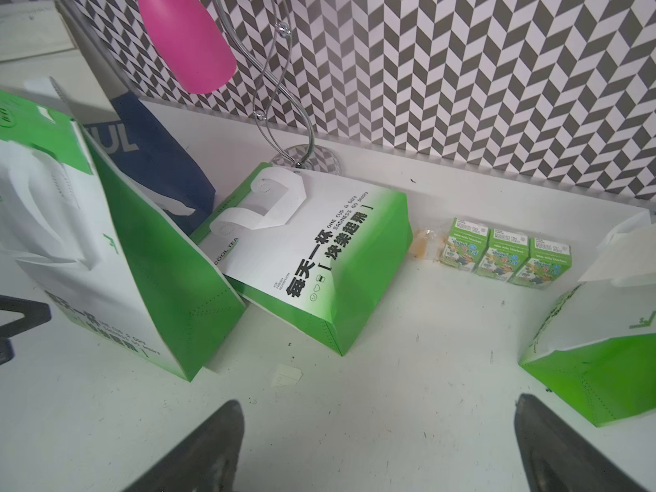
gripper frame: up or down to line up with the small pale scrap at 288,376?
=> down
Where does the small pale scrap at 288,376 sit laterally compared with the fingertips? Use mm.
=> left: 95
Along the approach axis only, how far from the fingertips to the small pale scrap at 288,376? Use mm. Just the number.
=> 185
